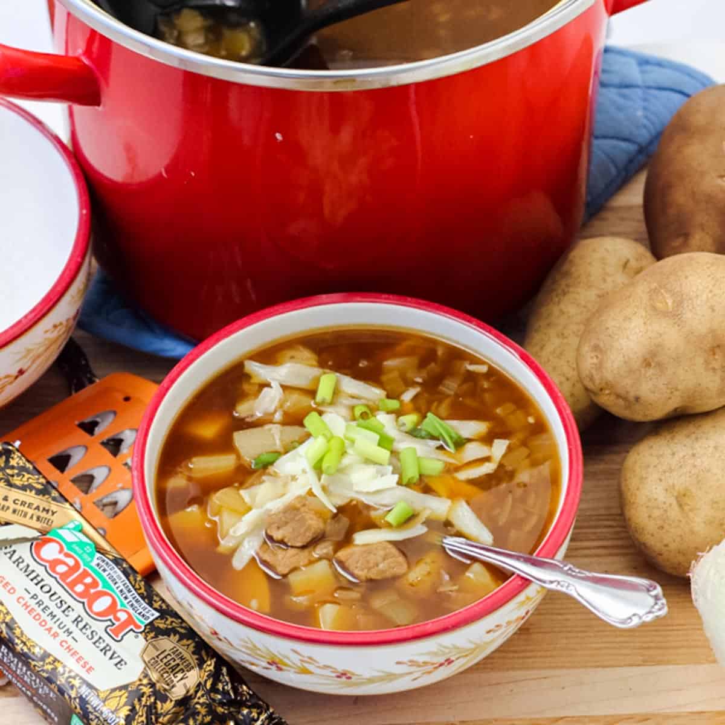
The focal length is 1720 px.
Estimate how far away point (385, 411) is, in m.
0.620
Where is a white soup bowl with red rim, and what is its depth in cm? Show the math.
Position in the image: (380, 646)
Edges: (329, 298), (369, 693)
Apparent span = √((369 − 329)² + (693 − 298)²) = 397 px
True span ≈ 13.1 cm
Distance from the camera = focal length × true span ÷ apparent span = 1720 × 13.1 ÷ 397 = 56.8 cm
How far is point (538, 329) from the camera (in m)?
0.672
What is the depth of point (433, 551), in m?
0.577
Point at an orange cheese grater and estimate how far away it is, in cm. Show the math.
Position in the image: (94, 457)
Edges: (80, 391), (139, 573)
Apparent span = √((139 − 80)² + (573 − 391)²) = 191 px
True span ≈ 7.3 cm
Distance from the camera = focal length × true span ÷ apparent span = 1720 × 7.3 ÷ 191 = 65.7 cm
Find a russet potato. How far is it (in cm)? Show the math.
Position in the image: (577, 307)
Edges: (554, 381), (606, 236)
Apparent span = √((606 − 554)² + (381 − 236)²) = 154 px
True span ≈ 6.0 cm
Distance from the camera = focal length × true span ÷ apparent span = 1720 × 6.0 ÷ 154 = 67.0 cm
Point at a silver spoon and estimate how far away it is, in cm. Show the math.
Position in the image: (573, 582)
Edges: (443, 541), (664, 612)
Apparent span = √((664 − 443)² + (612 − 541)²) = 232 px
True span ≈ 7.5 cm
Distance from the camera = focal length × true span ÷ apparent span = 1720 × 7.5 ÷ 232 = 55.6 cm
